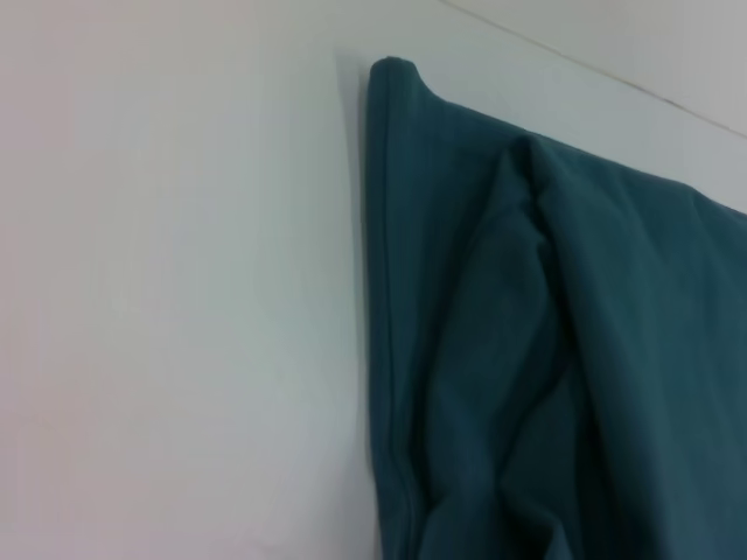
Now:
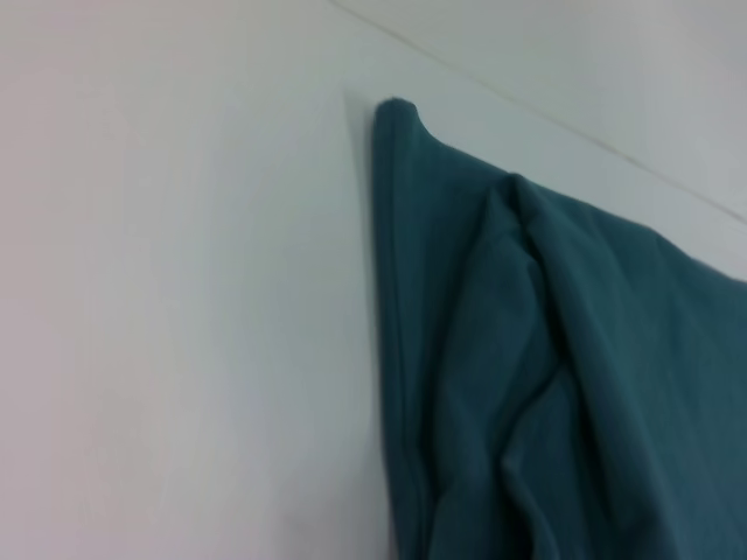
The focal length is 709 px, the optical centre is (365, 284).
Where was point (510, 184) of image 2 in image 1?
[524, 147]
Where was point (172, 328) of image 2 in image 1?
[132, 340]
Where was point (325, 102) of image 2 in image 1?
[312, 64]
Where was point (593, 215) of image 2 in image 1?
[620, 175]
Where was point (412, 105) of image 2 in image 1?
[411, 64]
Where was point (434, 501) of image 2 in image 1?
[426, 512]
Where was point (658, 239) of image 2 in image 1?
[696, 197]
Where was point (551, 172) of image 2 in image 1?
[577, 122]
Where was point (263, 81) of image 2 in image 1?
[240, 46]
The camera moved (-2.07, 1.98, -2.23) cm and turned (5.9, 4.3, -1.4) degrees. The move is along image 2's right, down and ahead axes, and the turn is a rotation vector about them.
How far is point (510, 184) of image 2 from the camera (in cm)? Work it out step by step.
In image 1: (524, 147)
Lens distortion: small
Corrected for the turn = (524, 147) rotated by (-5.9, -4.3, 1.4) degrees = (469, 226)
Shift in y = 226 - 184 = 42 px
Pixels from centre = 226 - 284 = -58 px
Depth = (focal length * move down - pixels from centre * move ahead) / shift = (709 * 1.98 - (-58) * (-2.23)) / 42 = (1403.82 - 129.34) / 42 = 1274.48 / 42 = 30.3 cm
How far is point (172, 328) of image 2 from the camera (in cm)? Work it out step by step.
In image 1: (132, 340)
Lens distortion: small
Corrected for the turn = (132, 340) rotated by (-5.9, -4.3, 1.4) degrees = (66, 410)
Shift in x = 66 - 172 = -106 px
Pixels from centre = 66 - 365 = -299 px
Depth = (focal length * move right - pixels from centre * move ahead) / shift = (709 * (-2.07) - (-299) * (-2.23)) / (-106) = (-1467.63 - 666.77) / (-106) = -2134.4 / (-106) = 20.1 cm
